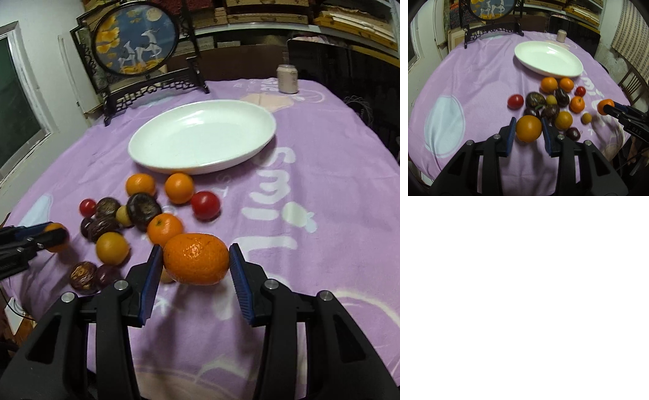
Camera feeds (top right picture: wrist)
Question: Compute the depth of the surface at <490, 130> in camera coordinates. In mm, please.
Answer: Roughly 148 mm

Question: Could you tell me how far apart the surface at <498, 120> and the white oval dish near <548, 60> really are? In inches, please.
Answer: Roughly 10.6 in

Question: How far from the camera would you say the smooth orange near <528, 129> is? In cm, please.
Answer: Roughly 10.4 cm

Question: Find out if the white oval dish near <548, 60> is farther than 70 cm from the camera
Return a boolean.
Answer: False

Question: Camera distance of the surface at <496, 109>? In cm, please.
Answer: Roughly 17.7 cm

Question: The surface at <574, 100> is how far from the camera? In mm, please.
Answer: Roughly 189 mm

